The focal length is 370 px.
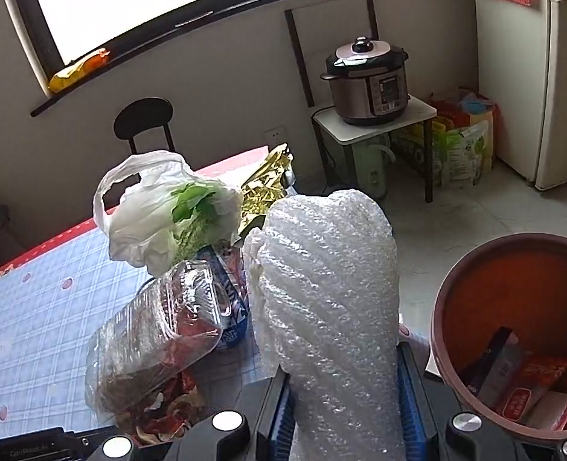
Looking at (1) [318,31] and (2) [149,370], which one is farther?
(1) [318,31]

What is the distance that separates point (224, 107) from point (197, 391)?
130.1cm

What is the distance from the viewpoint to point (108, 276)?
1.760 feet

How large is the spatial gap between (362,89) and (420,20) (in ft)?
1.999

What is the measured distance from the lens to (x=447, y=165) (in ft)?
4.740

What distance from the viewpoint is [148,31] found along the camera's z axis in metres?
1.249

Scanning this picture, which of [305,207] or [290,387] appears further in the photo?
[305,207]

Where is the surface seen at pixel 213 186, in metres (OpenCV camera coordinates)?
(-0.080, -0.049, 0.414)

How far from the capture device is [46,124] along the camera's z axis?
121.1 centimetres

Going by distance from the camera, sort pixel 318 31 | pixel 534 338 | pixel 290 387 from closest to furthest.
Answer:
pixel 290 387 → pixel 534 338 → pixel 318 31

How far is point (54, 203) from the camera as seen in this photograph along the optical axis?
55.15 inches

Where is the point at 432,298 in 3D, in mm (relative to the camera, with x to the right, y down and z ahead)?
(490, 225, 1150)

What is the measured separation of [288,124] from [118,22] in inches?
34.06

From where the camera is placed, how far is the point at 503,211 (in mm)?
1323

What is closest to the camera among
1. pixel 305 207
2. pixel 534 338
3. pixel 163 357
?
pixel 305 207

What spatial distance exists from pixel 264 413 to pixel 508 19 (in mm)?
1549

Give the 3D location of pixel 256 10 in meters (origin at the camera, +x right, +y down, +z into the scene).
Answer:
(-0.132, -0.821, 1.220)

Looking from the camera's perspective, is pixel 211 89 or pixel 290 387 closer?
pixel 290 387

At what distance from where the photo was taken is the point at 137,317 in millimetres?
327

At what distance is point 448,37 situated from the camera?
4.650ft

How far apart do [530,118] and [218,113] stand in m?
1.255

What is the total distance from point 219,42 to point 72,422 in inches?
50.97

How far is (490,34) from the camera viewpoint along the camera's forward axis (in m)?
1.210
